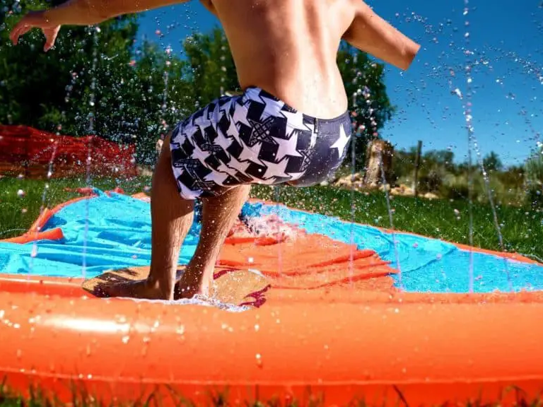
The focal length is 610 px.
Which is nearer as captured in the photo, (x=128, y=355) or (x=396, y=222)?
(x=128, y=355)

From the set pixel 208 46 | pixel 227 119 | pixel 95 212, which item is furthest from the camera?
pixel 208 46

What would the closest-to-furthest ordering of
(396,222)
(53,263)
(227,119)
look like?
(227,119)
(53,263)
(396,222)

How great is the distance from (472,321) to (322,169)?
60cm

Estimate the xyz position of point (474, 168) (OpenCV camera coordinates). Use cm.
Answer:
(384, -66, 1137)

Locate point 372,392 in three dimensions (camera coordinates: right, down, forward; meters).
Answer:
(0.20, 0.38, 1.22)

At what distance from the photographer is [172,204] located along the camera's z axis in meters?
1.66

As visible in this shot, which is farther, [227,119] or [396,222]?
[396,222]

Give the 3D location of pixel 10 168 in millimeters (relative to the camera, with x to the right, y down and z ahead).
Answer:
(-3509, -472, 8285)

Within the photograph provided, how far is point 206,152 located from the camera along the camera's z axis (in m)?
1.58

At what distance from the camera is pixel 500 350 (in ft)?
4.09

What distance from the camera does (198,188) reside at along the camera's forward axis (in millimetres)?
1628

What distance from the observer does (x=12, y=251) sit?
283 cm

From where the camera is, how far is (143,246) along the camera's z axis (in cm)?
325

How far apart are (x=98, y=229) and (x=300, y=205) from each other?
252 centimetres

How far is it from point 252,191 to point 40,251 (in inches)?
149

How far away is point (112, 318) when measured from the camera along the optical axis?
4.23 ft

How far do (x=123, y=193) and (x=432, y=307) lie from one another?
12.8 ft

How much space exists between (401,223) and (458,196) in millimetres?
6024

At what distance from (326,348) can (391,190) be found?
943 centimetres

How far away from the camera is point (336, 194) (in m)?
7.95

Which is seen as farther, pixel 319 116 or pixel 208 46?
pixel 208 46

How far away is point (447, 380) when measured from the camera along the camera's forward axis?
1223 millimetres
